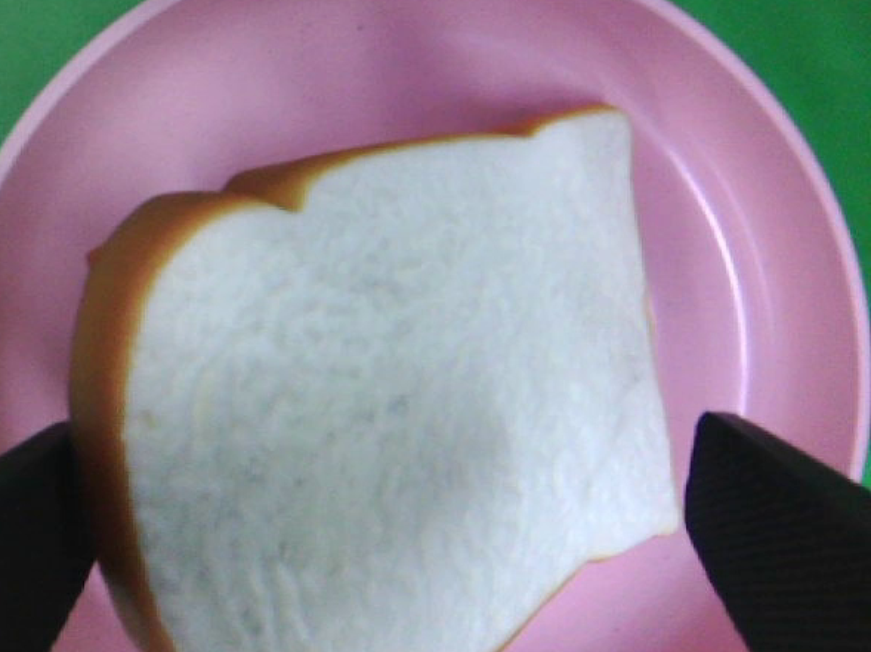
- Shift needed to aim at the round pink plate at x=268, y=58, excluding any forward motion, in cm?
- 2.8 centimeters to the left; 6.0 centimeters up
- How far must the end effector move forward until its tips are level with the round pink plate at x=268, y=58, in cm?
- 7.3 centimeters
